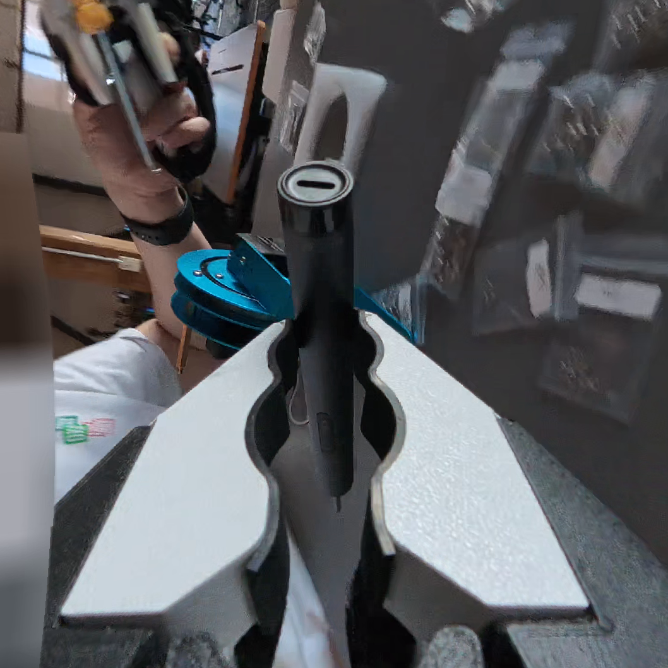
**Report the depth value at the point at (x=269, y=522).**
~7.4 cm

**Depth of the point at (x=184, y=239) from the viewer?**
~49.5 cm

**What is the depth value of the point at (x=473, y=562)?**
~6.7 cm

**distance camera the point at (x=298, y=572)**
~37.7 cm

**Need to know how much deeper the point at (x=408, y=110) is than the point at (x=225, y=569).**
~26.0 cm

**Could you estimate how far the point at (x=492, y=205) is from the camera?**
~24.4 cm

